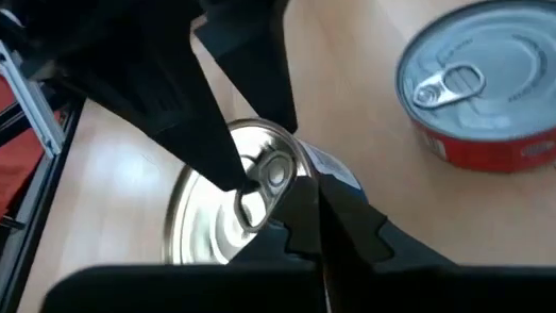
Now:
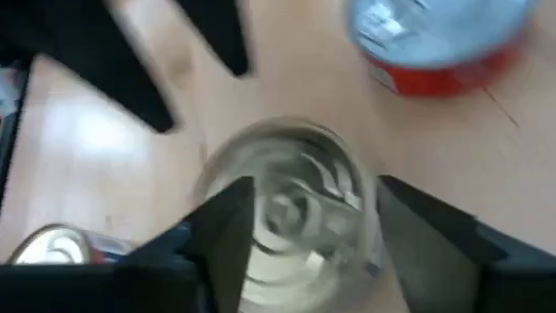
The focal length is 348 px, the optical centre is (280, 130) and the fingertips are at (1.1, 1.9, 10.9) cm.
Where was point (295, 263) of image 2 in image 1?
out of view
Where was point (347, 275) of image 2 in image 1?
out of view
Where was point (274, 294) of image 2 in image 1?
out of view
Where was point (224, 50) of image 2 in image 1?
[262, 108]
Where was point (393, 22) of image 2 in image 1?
[445, 90]
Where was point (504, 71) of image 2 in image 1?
out of view
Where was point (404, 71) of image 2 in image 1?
[458, 142]
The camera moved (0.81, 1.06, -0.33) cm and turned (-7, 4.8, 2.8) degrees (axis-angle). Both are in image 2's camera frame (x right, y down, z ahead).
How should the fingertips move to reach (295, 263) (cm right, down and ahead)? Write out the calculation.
In image 1: out of view, so can't triangulate
Estimated depth ≈ 12.7 cm
Right of the camera = (x - centre x) * depth / focal length = (295 - 280) * 12.7 / 348 = 0.5 cm
Down from the camera = (y - centre y) * depth / focal length = (263 - 130) * 12.7 / 348 = 4.9 cm
From the fingertips = (right, down, depth) - fingertips = (0.5, 4.9, 12.7) - (1.1, 1.9, 10.9) = (-0.6, 3.0, 1.8) cm
If I closed now, would that point be between the fingertips? no
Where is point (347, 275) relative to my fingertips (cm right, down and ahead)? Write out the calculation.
In image 1: out of view, so can't triangulate
Estimated depth ≈ 12.1 cm
Right of the camera = (x - centre x) * depth / focal length = (347 - 280) * 12.1 / 348 = 2.3 cm
Down from the camera = (y - centre y) * depth / focal length = (275 - 130) * 12.1 / 348 = 5.0 cm
From the fingertips = (right, down, depth) - fingertips = (2.3, 5.0, 12.1) - (1.1, 1.9, 10.9) = (1.2, 3.1, 1.2) cm
If I closed now, would that point be between the fingertips? no
